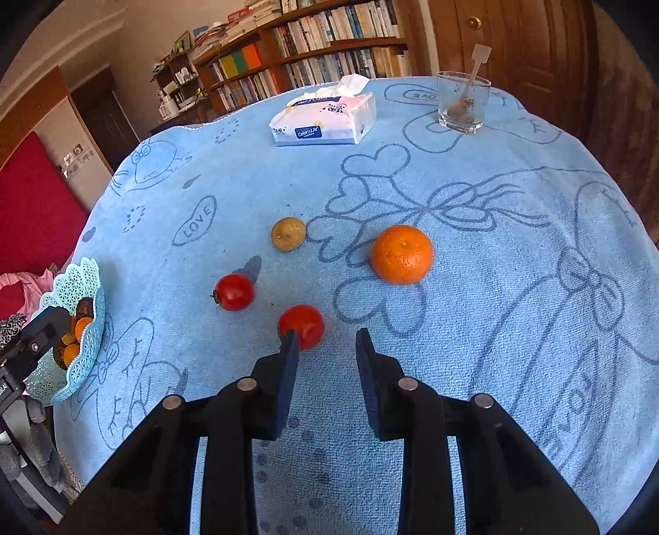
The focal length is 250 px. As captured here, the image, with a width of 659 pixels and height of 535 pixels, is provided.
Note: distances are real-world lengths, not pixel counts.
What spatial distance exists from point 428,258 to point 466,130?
23.4 centimetres

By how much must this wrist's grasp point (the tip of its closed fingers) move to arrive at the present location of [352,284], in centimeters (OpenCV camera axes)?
(1.6, -2.8, 4.4)

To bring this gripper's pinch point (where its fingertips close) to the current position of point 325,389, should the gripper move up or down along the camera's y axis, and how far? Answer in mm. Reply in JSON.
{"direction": "down", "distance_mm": 32}

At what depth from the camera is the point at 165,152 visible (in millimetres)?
412

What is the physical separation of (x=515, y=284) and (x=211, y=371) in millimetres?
221

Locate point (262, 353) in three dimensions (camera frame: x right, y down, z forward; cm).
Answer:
(-4.3, 5.5, 15.9)

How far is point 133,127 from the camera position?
11.090 feet

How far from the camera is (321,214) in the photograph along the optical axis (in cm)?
22.2

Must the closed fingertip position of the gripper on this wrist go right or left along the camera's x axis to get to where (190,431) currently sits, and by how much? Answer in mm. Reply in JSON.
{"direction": "left", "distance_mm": 44}

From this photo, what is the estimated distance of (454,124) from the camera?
0.261m

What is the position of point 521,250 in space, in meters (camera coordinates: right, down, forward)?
(0.147, -0.016, 0.150)

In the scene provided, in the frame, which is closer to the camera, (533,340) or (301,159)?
(533,340)

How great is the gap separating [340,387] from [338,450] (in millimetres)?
37

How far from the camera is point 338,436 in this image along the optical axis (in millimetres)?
118

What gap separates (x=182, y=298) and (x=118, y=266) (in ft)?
0.603

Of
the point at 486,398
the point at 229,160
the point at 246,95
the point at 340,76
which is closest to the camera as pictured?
the point at 486,398

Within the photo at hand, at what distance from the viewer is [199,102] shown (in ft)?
4.933

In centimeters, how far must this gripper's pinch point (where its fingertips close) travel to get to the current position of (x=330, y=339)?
2.6

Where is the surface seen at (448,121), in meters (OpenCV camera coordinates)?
(0.161, -0.200, 0.266)

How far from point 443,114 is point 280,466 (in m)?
0.403

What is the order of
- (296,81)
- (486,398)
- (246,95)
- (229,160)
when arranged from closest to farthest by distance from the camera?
(486,398) < (229,160) < (296,81) < (246,95)

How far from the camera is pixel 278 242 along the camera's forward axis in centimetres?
19.5

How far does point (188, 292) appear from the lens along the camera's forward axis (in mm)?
209

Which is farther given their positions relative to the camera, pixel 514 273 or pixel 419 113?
pixel 419 113

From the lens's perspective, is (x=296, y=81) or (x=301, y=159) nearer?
(x=301, y=159)

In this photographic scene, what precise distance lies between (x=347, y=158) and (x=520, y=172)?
192mm

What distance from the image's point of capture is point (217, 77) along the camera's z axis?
55.56 inches
